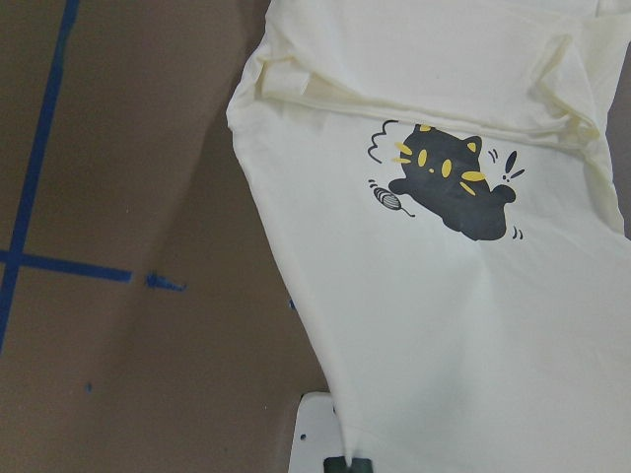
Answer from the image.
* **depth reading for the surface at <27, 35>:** 37.7 cm
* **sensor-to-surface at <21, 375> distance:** 37.2 cm
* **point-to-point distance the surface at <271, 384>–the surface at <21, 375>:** 20.8 cm
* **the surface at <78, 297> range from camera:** 38.6 cm
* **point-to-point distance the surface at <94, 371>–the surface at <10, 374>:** 6.3 cm
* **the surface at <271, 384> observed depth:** 42.9 cm
